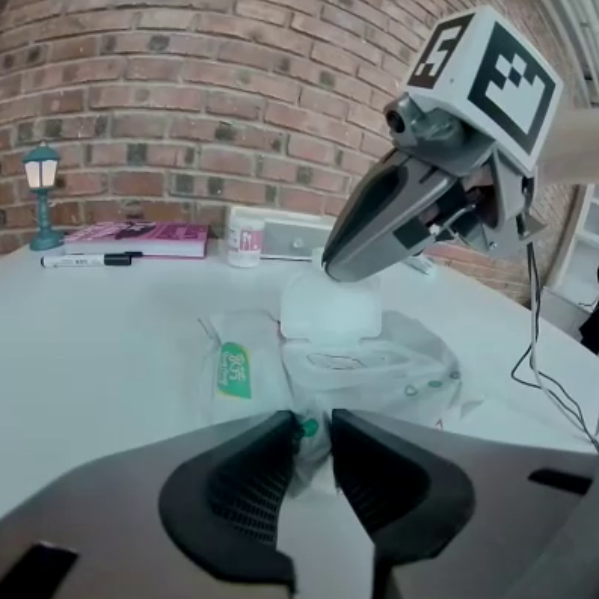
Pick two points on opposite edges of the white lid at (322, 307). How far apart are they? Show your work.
True size ≈ 8.0 cm
Edge pixels: (281, 302), (382, 315)
Apparent size = sqrt((382 - 281)^2 + (315 - 302)^2) = 102 px
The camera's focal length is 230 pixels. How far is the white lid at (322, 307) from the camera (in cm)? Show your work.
Distance = focal length * true size / apparent size = 230 * 8.0 / 102 = 18.0 cm
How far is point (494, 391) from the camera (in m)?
0.19
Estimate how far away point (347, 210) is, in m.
0.18
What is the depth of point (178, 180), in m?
0.39
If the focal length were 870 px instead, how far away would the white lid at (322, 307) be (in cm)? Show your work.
Distance = focal length * true size / apparent size = 870 * 8.0 / 102 = 68.2 cm
